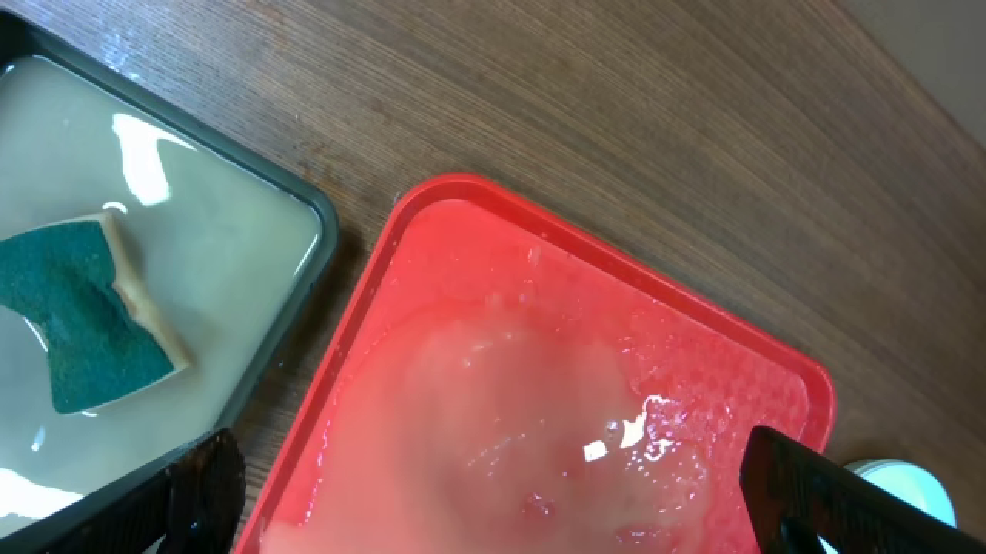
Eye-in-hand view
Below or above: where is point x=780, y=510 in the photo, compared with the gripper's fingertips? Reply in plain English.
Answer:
Point x=780, y=510 appears below the gripper's fingertips in the photo.
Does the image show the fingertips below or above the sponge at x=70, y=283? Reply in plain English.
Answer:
The fingertips appear below the sponge at x=70, y=283 in the image.
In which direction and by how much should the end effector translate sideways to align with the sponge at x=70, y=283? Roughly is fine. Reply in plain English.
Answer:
Centering the tool tip on the sponge at x=70, y=283 calls for a sideways translation of 200 mm to the left.
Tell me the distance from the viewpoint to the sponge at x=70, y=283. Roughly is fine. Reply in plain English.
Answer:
Looking through the camera, the sponge at x=70, y=283 is about 233 mm away.
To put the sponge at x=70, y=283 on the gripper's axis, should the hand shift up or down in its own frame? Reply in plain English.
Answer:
In gripper coordinates, the vertical direction toward the sponge at x=70, y=283 is down.
